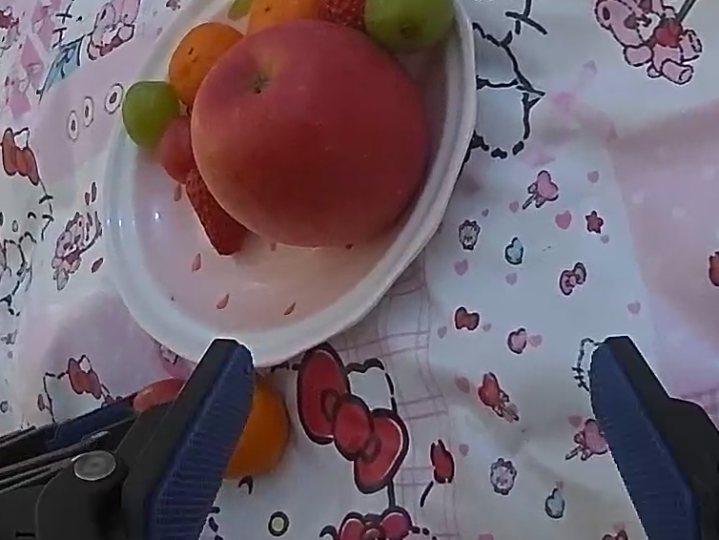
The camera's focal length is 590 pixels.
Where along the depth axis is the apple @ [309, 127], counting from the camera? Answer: ~6.9 inches
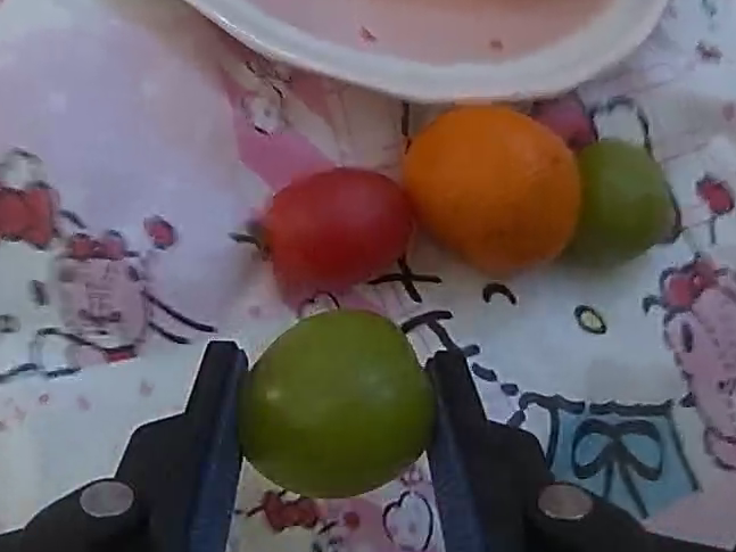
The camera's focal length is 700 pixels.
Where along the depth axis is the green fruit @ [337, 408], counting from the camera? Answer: ~4.0 inches
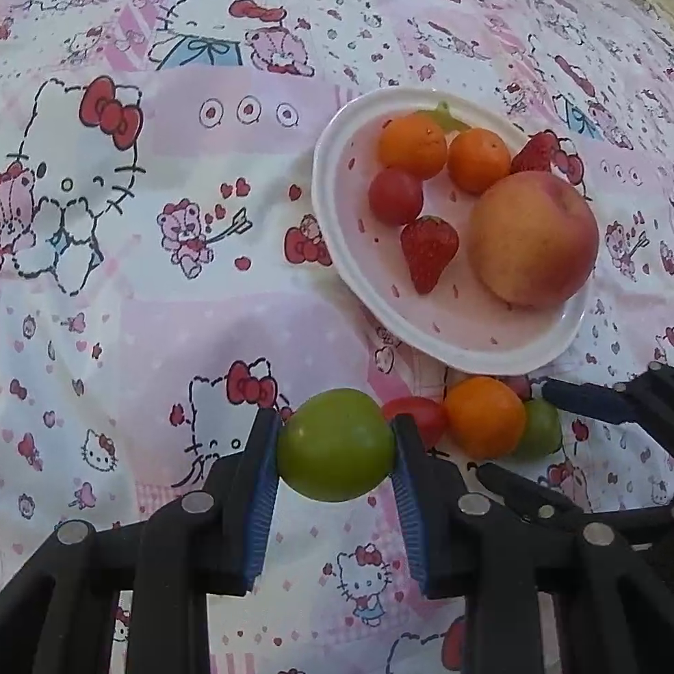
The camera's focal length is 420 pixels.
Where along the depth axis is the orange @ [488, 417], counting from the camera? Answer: ~7.4 inches
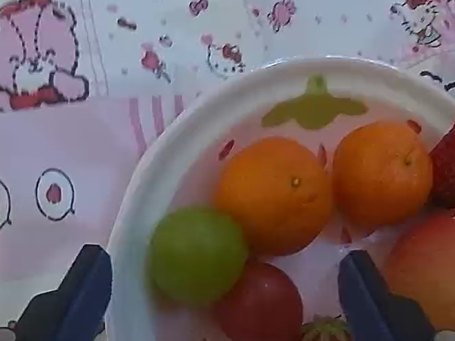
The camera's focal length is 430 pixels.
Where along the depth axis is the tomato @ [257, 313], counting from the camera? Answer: ~5.3 inches
